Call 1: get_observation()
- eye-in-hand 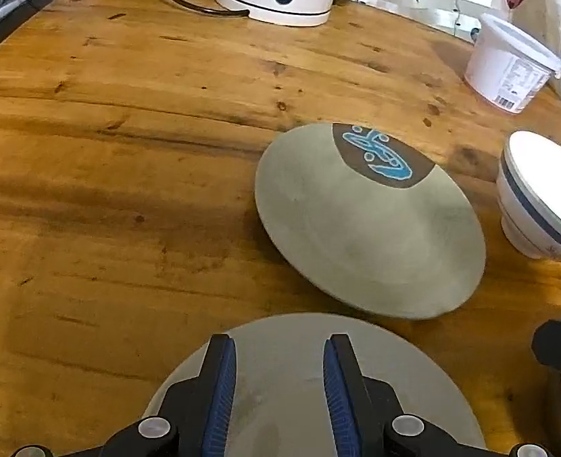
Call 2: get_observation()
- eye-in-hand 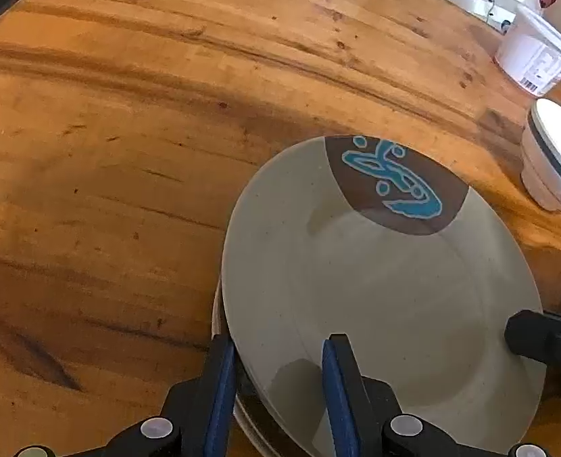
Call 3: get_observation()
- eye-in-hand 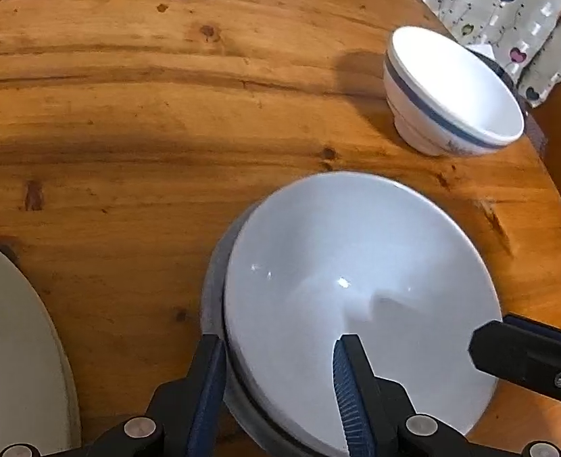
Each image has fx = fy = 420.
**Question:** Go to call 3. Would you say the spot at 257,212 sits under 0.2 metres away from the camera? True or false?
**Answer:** True.

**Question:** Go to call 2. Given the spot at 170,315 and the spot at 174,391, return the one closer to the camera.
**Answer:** The spot at 174,391.

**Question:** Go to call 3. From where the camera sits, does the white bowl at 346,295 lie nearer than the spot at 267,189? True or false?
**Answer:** True.

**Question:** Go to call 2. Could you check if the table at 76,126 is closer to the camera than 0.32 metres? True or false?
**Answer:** True.

